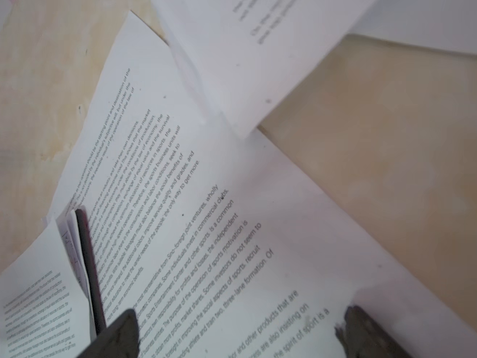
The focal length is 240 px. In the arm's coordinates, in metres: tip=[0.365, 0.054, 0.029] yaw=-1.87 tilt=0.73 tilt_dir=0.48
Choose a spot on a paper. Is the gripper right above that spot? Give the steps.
Paper: at (256, 21)
Going straight down, the gripper lands at: (263, 301)
Gap right in the image ~ 0.000 m
Gap up in the image ~ 0.121 m
Image right, in the arm's axes = (cos(yaw), sin(yaw)) = (cos(-1.87), sin(-1.87)) = (-0.295, -0.956)
Image up, in the arm's axes = (-sin(yaw), cos(yaw)) = (0.956, -0.295)
Move = gap right * image right + gap up * image up = 0.000 * (-0.295, -0.956) + 0.121 * (0.956, -0.295) = (0.116, -0.036) m
Target = tip + move = (0.365, 0.054) + (0.116, -0.036) = (0.481, 0.018) m
Distance to move = sqrt(0.116**2 + (-0.036)**2) = 0.121 m
Lined up (within 0.02 m)? 0.121 >= 0.02, so no
